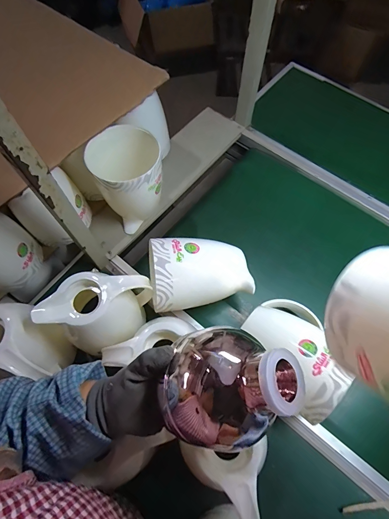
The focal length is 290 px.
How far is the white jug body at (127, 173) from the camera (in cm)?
65.4
